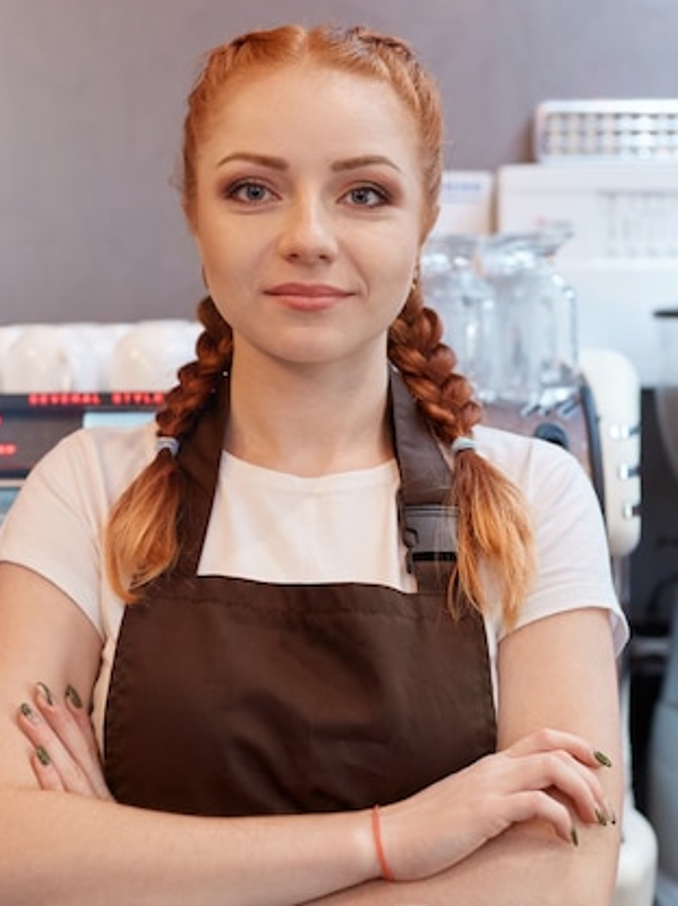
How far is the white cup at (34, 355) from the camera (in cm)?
226.0
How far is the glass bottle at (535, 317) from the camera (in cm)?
231.8
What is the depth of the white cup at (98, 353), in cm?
228.3
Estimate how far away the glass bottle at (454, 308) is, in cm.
230.1
